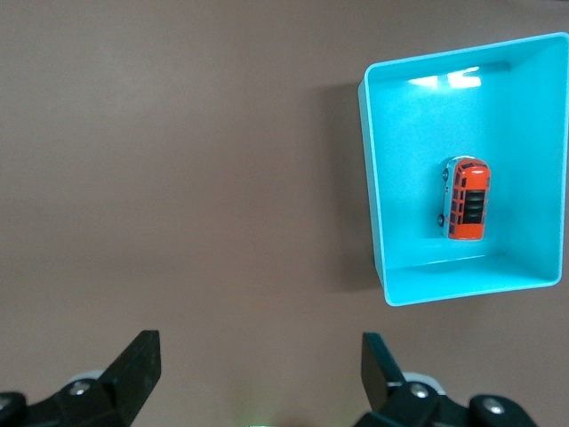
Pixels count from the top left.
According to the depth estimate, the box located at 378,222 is 46.3 cm from the camera.
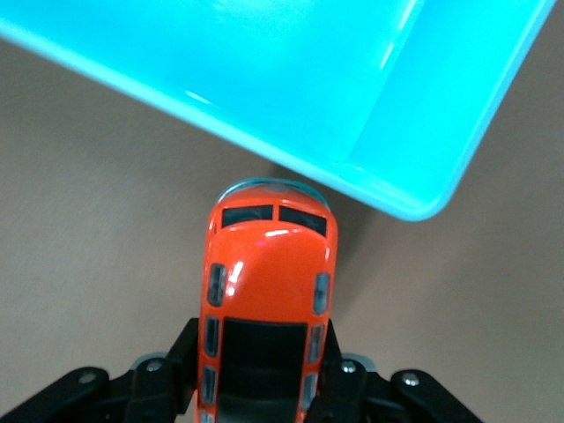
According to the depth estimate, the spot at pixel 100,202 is 20.5 cm from the camera.
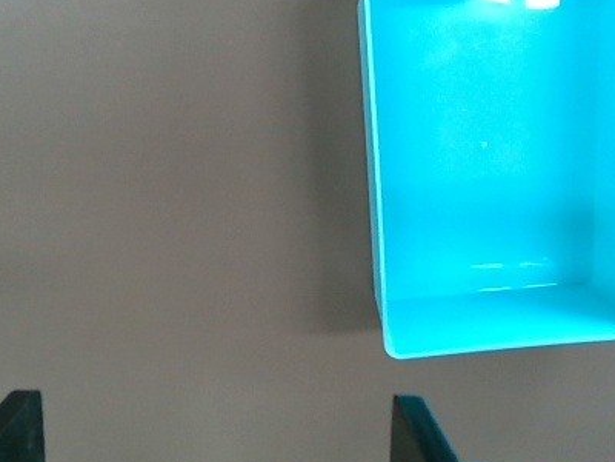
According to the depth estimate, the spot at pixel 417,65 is 55.6 cm from the camera.
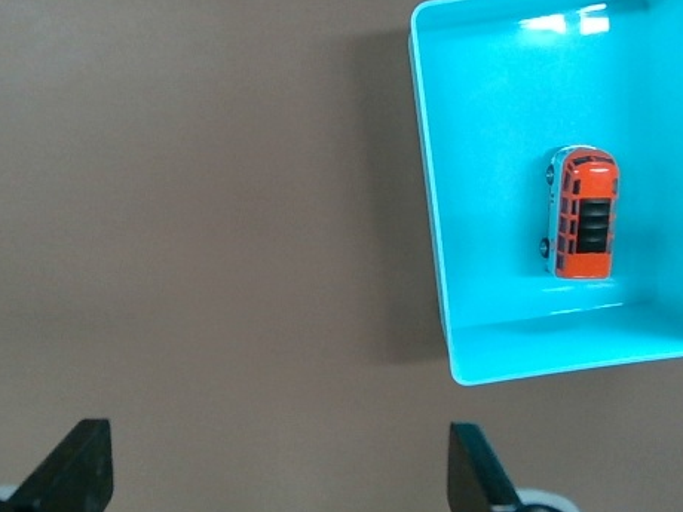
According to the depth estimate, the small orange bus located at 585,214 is 51.7 cm from the camera.
